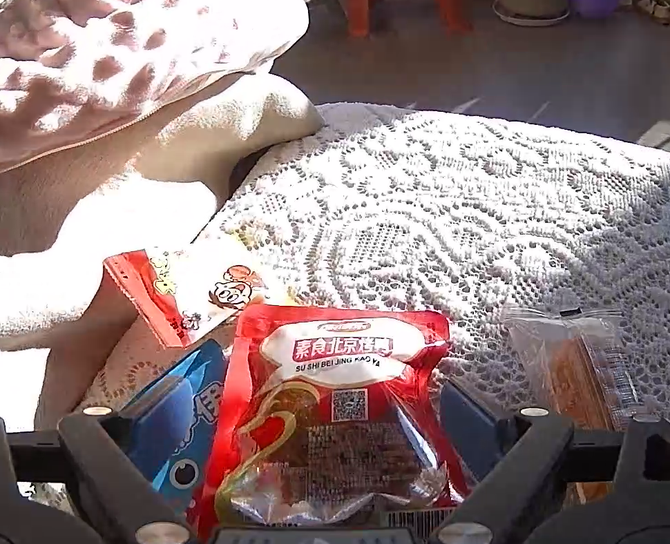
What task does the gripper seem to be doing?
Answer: Picking up a snack packet
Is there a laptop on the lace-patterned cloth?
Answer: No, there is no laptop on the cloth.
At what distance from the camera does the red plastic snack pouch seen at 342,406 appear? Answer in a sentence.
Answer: The distance from the camera to the red plastic snack pouch seen at 342,406 is 18.6cm.
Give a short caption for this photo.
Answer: Gripper over snack packets on white lace cloth
